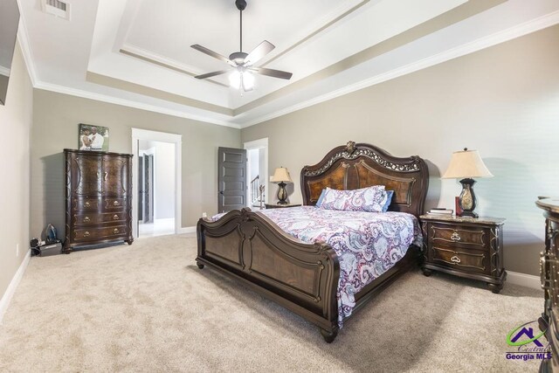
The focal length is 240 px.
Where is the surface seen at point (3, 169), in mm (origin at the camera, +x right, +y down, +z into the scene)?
(-2560, -154, 2271)

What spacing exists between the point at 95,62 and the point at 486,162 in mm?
5846

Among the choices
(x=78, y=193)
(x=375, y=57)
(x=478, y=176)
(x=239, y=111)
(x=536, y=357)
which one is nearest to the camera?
(x=536, y=357)

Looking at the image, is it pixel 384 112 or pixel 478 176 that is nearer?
pixel 478 176

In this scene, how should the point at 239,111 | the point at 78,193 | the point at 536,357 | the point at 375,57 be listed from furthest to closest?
the point at 239,111 > the point at 78,193 > the point at 375,57 > the point at 536,357

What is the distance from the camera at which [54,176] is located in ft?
13.8

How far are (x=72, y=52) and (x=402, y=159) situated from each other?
4699mm

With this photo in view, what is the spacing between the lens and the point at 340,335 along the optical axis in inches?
69.6

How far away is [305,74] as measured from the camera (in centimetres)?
425

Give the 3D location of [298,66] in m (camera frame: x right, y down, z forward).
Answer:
(0.32, -2.05, 4.19)

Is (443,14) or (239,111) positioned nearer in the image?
(443,14)

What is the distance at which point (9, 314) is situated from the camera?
204 centimetres

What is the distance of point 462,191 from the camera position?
9.16ft

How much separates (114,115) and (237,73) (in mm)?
3101

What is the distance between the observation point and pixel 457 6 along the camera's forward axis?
2.58 meters

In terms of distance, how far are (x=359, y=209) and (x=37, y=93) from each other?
5527 millimetres

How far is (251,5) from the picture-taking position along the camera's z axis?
121 inches

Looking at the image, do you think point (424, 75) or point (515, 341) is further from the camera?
point (424, 75)

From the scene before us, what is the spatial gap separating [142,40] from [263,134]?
9.83ft

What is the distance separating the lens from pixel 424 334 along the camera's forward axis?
177 cm

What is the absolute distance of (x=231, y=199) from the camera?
20.8 feet

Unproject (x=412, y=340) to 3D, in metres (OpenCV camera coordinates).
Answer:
(0.93, 1.07, 1.70)

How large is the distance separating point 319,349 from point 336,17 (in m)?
3.68
